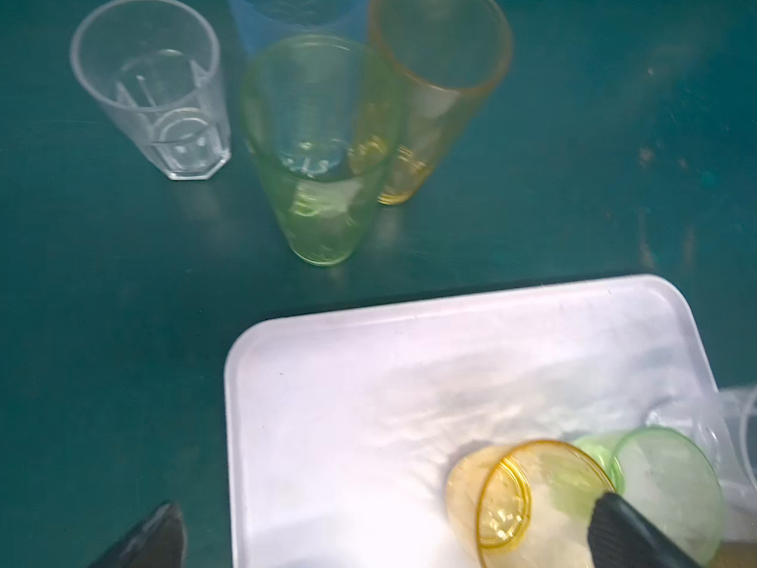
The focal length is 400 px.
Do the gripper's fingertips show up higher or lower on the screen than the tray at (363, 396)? lower
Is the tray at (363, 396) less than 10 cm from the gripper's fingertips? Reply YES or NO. NO
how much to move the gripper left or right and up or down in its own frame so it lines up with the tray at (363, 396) left by 1.3 cm / down by 11.2 cm
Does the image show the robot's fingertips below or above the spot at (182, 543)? above
